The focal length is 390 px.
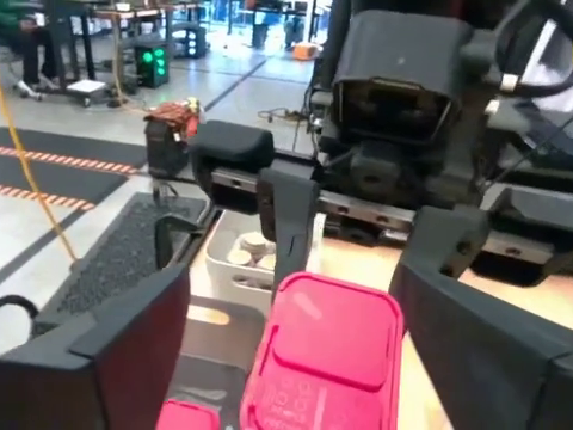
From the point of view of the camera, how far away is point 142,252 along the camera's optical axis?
0.99 m

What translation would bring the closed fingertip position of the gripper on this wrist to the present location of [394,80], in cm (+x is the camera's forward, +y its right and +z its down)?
(4.0, 3.9, -7.1)

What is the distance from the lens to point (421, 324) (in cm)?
9.6

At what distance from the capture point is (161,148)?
261.4cm

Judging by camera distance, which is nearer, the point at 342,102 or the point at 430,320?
the point at 430,320

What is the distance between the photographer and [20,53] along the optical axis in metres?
3.87

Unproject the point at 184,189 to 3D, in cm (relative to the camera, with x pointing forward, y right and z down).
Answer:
(253.9, -68.4, -17.1)

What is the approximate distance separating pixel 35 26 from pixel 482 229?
16.039 feet

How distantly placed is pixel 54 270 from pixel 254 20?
487.0 centimetres

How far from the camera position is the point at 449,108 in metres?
0.15

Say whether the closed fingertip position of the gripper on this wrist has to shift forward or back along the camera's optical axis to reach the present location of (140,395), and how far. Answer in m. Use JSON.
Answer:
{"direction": "back", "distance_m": 0.037}

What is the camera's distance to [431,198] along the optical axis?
19.2 centimetres

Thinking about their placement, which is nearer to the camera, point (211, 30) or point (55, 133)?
point (55, 133)

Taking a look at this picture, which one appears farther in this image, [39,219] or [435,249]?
[39,219]

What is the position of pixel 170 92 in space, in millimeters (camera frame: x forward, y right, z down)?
(4259, -1312, -1375)

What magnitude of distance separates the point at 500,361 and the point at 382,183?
0.407ft

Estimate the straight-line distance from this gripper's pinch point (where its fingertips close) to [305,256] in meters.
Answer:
0.07

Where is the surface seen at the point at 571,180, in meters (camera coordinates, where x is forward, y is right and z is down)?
(0.847, 0.591, -0.071)

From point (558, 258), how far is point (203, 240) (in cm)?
47.2

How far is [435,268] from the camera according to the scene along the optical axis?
0.564 feet

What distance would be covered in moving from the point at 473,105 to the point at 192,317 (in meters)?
0.33

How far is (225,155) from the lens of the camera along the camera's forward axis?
0.634ft

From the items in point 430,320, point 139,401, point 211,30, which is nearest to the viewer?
point 139,401

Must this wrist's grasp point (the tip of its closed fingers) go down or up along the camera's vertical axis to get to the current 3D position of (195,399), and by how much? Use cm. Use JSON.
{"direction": "down", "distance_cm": 16.0}

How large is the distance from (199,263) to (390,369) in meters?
0.45

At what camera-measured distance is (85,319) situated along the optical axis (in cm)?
6.8

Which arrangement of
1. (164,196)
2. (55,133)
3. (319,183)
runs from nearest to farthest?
1. (319,183)
2. (164,196)
3. (55,133)
